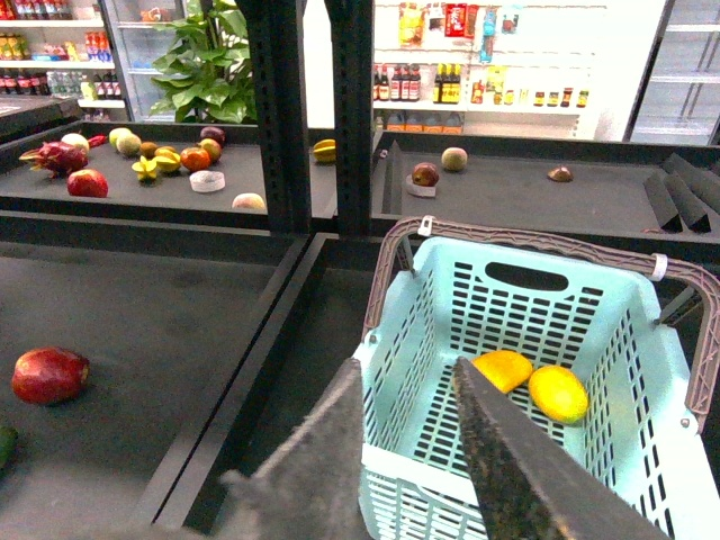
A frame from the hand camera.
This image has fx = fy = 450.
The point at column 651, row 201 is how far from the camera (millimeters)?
1244 mm

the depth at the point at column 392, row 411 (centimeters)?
51.1 cm

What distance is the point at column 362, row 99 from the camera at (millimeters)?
798 mm

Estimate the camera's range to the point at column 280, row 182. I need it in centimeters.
87.9 cm

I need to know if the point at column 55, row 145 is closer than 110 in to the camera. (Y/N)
Y

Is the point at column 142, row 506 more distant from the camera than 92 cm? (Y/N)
N

